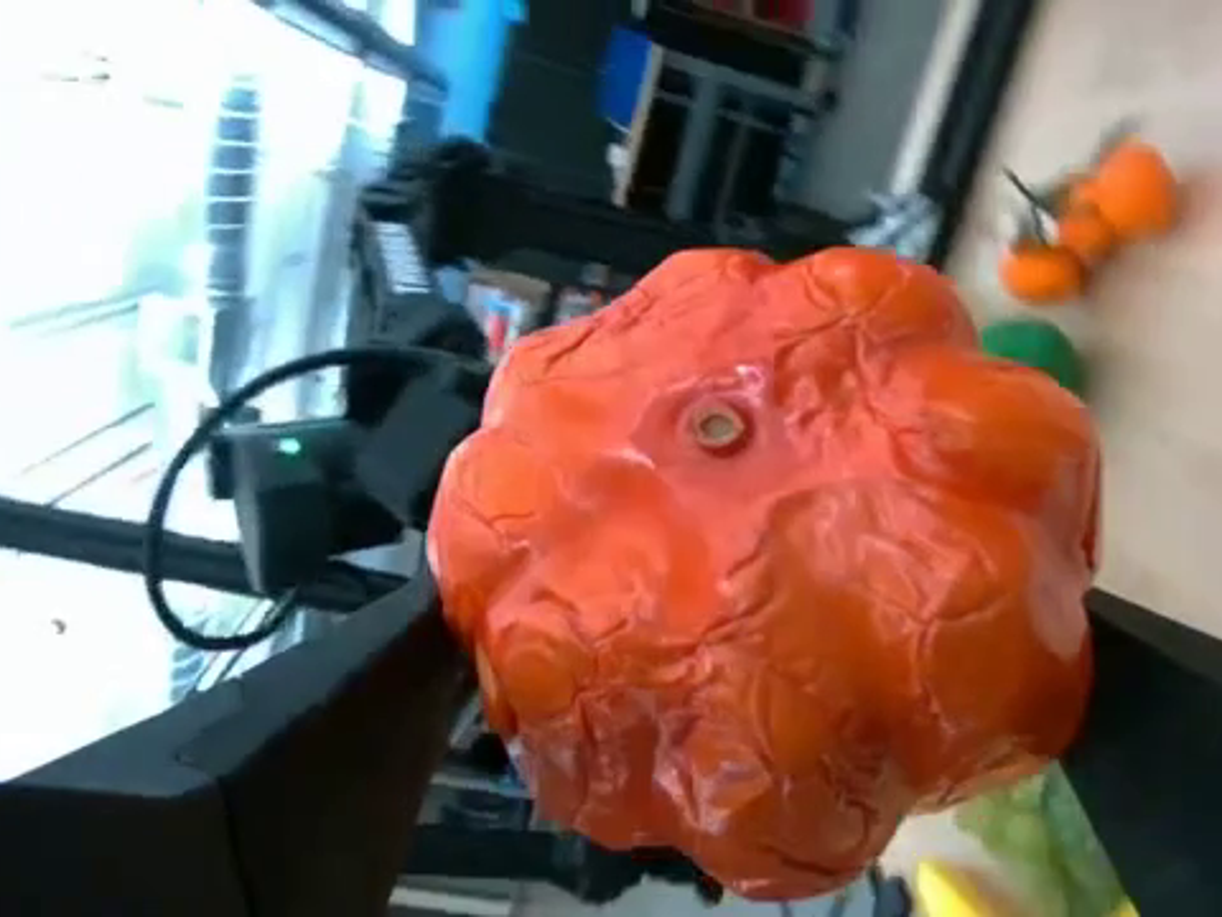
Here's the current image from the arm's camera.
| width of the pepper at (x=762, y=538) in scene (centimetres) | 7.0 |
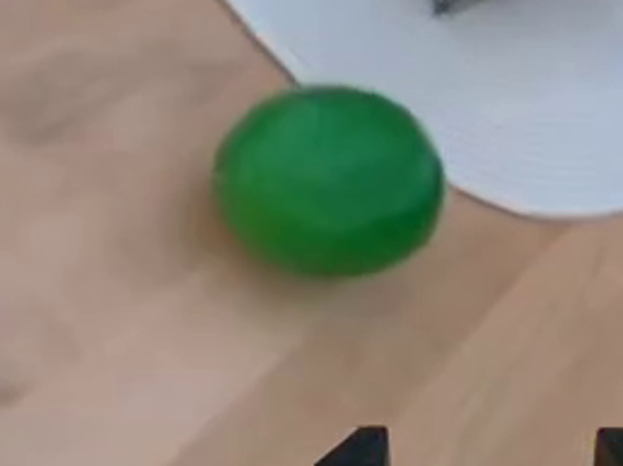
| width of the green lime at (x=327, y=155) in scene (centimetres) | 7.9 |
